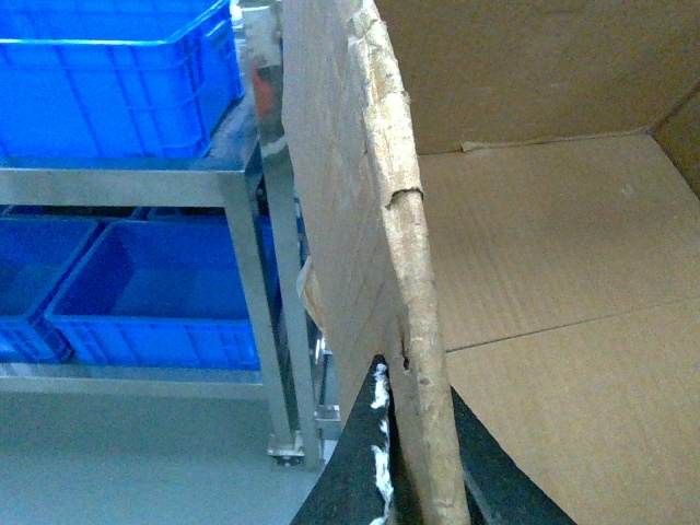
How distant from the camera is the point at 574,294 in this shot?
0.298 m

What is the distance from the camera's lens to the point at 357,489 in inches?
2.38

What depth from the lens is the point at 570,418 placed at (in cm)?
25.6

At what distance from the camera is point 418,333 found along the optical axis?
0.067 metres

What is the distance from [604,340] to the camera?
0.931ft

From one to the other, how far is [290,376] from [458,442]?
89.9cm

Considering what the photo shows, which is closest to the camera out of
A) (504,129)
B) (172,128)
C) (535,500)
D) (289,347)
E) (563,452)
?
(535,500)

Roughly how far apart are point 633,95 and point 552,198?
98 millimetres

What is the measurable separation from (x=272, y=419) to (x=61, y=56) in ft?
2.473

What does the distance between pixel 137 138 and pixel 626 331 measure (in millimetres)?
591

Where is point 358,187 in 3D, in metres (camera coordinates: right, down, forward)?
(0.000, -0.018, 0.093)

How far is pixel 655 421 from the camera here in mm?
261

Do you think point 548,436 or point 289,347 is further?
point 289,347

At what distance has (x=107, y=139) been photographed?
578 millimetres

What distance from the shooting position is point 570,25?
0.843 feet

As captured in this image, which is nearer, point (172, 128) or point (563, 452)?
point (563, 452)

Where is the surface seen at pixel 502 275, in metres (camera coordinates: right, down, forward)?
(0.096, 0.002, 0.298)

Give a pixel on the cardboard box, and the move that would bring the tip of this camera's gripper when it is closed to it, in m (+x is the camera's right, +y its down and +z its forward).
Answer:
(547, 283), offset (0.118, -0.015, 0.199)
